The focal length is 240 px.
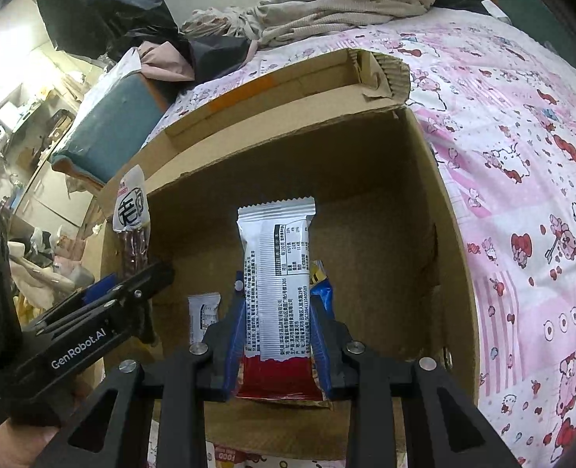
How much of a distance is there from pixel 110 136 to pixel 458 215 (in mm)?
715

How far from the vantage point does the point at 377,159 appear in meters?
0.163

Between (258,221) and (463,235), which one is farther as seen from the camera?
(463,235)

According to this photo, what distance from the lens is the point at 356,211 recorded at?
0.214m

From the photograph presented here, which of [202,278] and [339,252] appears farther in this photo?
[202,278]

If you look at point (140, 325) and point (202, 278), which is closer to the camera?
point (140, 325)

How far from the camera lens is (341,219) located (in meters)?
0.217

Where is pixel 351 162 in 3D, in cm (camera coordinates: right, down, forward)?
(4.7, -5.2, 16.6)

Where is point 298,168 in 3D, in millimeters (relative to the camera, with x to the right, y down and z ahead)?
(8, -47, 169)

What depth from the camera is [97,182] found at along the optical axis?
42.7 cm

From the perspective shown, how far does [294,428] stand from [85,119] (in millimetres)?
714

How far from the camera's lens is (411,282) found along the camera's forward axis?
0.178 meters

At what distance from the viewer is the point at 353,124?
0.130 meters

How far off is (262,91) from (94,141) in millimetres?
451

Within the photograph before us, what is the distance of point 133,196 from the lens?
0.519 feet

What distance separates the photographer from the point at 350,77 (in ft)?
0.797

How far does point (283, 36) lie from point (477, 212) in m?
0.807

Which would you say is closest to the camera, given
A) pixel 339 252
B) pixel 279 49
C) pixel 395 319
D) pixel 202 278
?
pixel 395 319

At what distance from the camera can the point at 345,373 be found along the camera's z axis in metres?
0.069

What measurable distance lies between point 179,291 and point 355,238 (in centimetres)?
20.6

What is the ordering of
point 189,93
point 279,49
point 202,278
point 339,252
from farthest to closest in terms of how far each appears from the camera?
point 189,93 > point 279,49 > point 202,278 > point 339,252

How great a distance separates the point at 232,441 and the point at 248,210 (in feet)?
0.476

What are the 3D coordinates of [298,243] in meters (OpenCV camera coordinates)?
(0.005, 0.005, 0.120)
